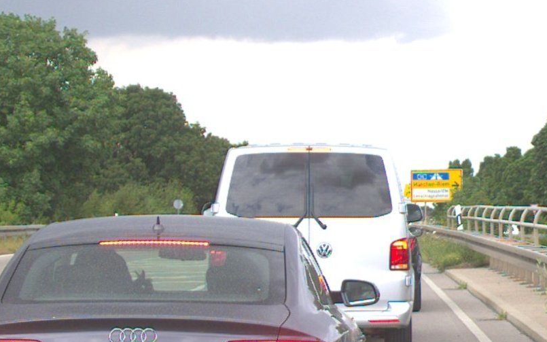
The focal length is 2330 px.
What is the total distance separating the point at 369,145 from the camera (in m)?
20.5

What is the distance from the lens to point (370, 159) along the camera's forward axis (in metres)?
20.4

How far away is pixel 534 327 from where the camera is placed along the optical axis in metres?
26.2

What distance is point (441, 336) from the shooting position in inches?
967

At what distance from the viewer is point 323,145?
20.5 metres

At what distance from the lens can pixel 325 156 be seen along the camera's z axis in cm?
2041

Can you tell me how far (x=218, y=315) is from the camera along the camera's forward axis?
921cm

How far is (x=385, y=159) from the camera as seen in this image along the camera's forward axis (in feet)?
66.9
